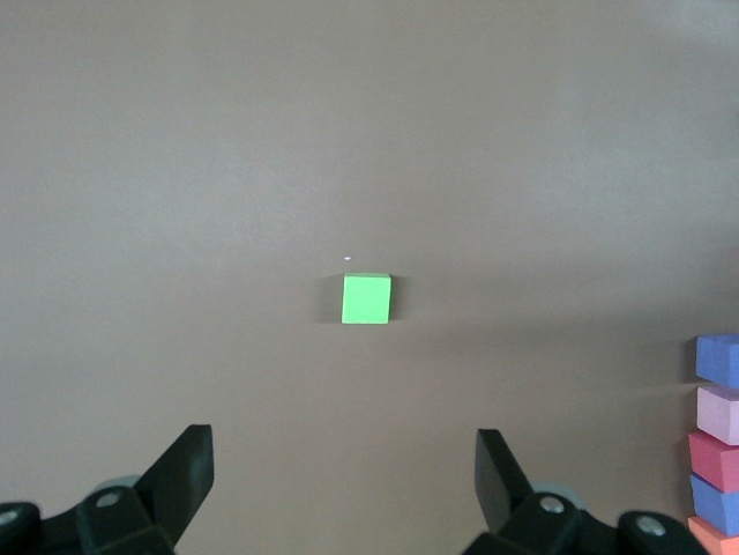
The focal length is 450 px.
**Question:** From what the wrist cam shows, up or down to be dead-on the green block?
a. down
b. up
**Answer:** b

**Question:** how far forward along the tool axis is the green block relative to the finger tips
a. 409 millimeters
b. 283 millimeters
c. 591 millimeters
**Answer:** a

